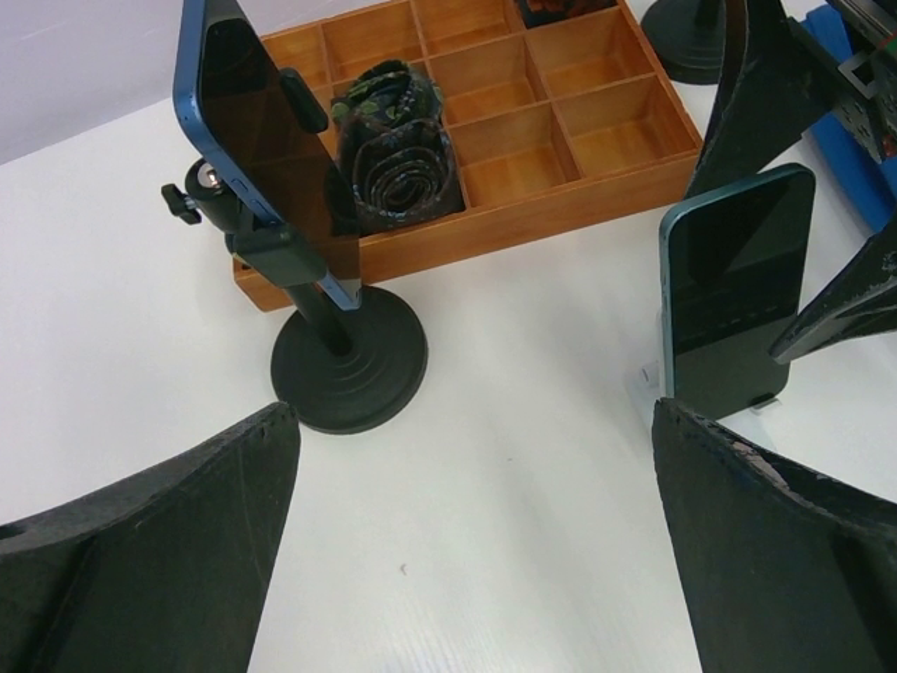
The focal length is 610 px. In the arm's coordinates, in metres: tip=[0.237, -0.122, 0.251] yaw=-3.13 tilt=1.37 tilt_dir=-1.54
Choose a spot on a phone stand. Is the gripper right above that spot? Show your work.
Phone stand: pixel (351, 354)
Going straight down, the gripper lands at: (532, 558)
Error right in the picture ≈ -0.116 m
Error up in the picture ≈ 0.134 m
Picture right, in the arm's axes = (cos(yaw), sin(yaw)) = (cos(-3.13), sin(-3.13)) = (-1.000, -0.012)
Picture up, in the arm's axes = (-sin(yaw), cos(yaw)) = (0.012, -1.000)
Move = error right * picture right + error up * picture up = -0.116 * (-1.000, -0.012) + 0.134 * (0.012, -1.000) = (0.118, -0.133) m
Goal = tip + move = (0.237, -0.122) + (0.118, -0.133) = (0.355, -0.255) m
Length of the move = sqrt(0.118^2 + (-0.133)^2) = 0.178 m
Lined up (within 0.02 m)? 0.178 >= 0.02, so no
